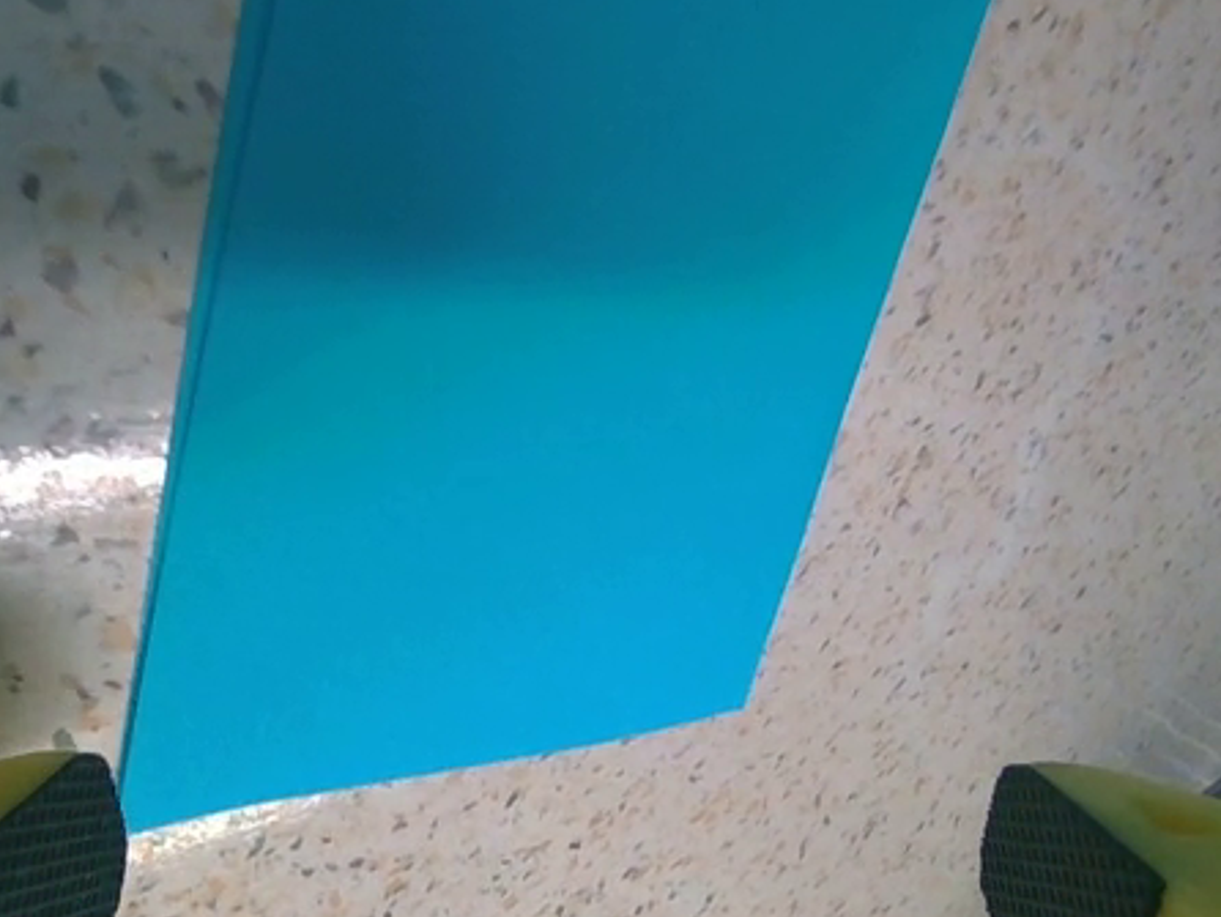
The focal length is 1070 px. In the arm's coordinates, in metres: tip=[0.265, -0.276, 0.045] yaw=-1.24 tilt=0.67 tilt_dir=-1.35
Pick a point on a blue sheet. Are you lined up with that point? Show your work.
Blue sheet: pixel (606, 34)
Where the gripper would land if lowered straight down: (359, 602)
Gap right in the image ≈ 0.033 m
Gap up in the image ≈ 0.055 m
Image right, in the arm's axes = (cos(yaw), sin(yaw)) = (cos(-1.24), sin(-1.24)) = (0.325, -0.946)
Image up, in the arm's axes = (-sin(yaw), cos(yaw)) = (0.946, 0.325)
Move = gap right × image right + gap up × image up = 0.033 × (0.325, -0.946) + 0.055 × (0.946, 0.325) = (0.063, -0.013) m
New position = tip + move = (0.265, -0.276) + (0.063, -0.013) = (0.328, -0.289) m
Length of the move = √(0.063² + (-0.013)²) = 0.064 m
Lined up (within 0.02 m)? 0.064 ≥ 0.02, so no
